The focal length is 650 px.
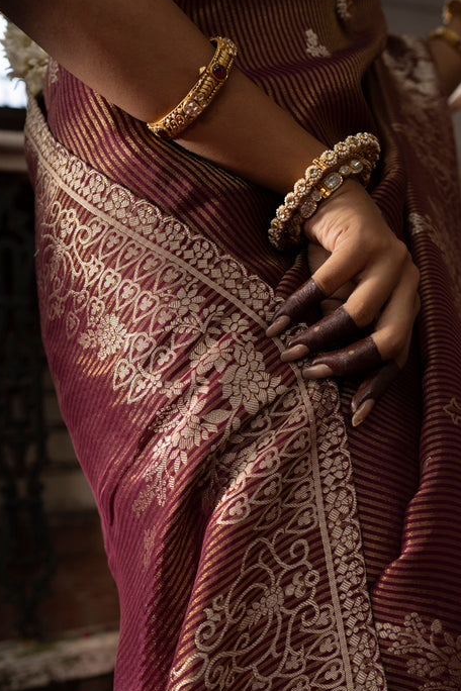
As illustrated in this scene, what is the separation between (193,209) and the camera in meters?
0.59

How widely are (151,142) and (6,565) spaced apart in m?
1.02

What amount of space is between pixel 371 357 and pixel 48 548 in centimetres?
103

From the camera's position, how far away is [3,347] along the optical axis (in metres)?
1.36

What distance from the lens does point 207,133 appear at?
0.58 m

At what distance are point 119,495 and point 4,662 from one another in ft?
2.56

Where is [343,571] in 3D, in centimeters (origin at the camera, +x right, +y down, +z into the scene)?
(9, 18, 49)

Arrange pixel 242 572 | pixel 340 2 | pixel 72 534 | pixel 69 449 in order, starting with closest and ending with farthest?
pixel 242 572 → pixel 340 2 → pixel 72 534 → pixel 69 449

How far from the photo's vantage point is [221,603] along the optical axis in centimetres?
47

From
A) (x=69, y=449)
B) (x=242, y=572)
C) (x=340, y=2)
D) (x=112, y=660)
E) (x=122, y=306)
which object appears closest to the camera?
(x=242, y=572)

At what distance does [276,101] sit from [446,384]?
0.98ft

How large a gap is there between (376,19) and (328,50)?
154 millimetres

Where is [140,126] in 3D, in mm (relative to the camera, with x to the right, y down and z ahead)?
(-81, -197, 620)

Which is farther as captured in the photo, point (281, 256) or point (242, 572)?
point (281, 256)

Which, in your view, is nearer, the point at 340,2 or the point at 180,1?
the point at 180,1

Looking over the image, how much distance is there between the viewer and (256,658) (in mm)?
470

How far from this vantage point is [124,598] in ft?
1.86

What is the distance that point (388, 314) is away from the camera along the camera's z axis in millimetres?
536

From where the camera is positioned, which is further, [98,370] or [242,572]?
[98,370]

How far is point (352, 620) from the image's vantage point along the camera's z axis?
473 millimetres

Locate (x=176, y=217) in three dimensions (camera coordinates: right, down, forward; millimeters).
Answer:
(-47, -111, 591)

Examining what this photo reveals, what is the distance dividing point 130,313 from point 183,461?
14 centimetres

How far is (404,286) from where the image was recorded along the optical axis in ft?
1.81
